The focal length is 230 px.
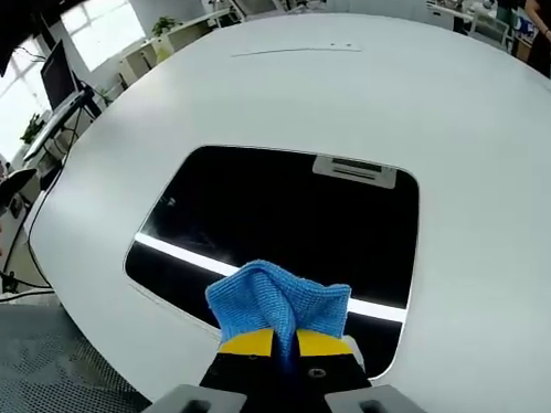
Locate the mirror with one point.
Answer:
[282,223]

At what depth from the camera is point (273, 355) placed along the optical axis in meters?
0.083

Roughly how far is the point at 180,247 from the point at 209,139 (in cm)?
14.1

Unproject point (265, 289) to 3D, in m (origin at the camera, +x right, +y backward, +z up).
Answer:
(-0.005, -0.103, -0.039)

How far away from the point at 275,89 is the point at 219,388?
33.1cm

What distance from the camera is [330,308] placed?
101 mm

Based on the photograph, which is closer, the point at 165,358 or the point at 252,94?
the point at 165,358

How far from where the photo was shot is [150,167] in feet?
0.850

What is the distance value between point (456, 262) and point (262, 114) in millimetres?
249

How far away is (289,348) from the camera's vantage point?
91 mm

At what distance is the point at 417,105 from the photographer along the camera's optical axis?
0.750 feet

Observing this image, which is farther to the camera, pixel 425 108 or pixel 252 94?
pixel 252 94

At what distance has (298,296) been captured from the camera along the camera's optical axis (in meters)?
0.099

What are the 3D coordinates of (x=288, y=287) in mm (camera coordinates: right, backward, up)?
(6, -99, -36)

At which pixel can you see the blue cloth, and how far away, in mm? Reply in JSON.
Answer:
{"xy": [279, 300], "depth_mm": 100}

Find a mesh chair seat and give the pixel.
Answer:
(51, 400)

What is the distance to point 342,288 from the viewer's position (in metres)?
0.102

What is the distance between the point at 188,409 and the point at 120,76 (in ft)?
16.265

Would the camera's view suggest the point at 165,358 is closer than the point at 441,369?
No

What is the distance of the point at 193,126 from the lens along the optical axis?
289 mm
